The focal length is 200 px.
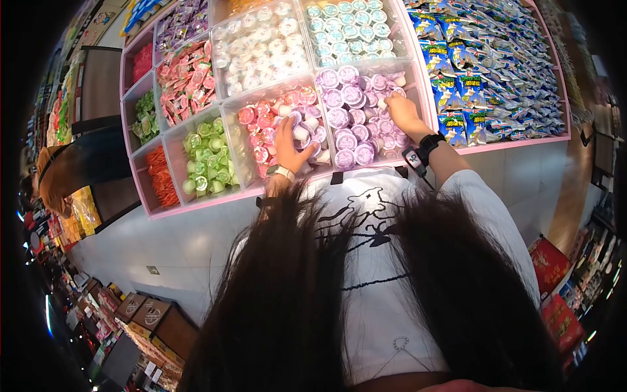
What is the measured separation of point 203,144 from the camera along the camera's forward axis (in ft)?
1.80

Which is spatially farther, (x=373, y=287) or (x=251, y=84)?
(x=251, y=84)

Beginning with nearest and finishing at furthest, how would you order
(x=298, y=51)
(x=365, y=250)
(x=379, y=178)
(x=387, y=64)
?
(x=365, y=250)
(x=379, y=178)
(x=298, y=51)
(x=387, y=64)

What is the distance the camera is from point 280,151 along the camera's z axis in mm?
456

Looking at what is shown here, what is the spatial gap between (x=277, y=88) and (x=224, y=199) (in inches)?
14.65

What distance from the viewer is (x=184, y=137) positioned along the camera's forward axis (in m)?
0.54

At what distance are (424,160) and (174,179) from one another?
698 millimetres

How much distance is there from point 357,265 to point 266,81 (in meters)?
0.47

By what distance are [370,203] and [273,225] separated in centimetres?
12.6

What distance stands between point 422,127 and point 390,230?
0.33 m

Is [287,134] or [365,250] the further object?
[287,134]

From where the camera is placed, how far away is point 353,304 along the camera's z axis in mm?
163

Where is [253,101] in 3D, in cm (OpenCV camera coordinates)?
(-20.8, -26.6, 50.6)

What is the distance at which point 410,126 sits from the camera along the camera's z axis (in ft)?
1.38

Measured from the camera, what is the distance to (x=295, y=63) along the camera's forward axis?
1.374 ft

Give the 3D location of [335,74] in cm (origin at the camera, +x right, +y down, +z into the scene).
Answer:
(2.1, -26.7, 39.4)

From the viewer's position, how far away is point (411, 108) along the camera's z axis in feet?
1.38

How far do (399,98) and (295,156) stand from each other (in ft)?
0.93

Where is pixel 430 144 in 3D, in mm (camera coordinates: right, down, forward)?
(215, -101, 364)

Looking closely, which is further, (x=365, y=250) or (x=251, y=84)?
(x=251, y=84)

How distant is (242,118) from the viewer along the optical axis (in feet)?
1.62

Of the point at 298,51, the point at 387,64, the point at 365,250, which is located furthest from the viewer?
the point at 387,64

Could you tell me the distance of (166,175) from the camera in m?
0.58
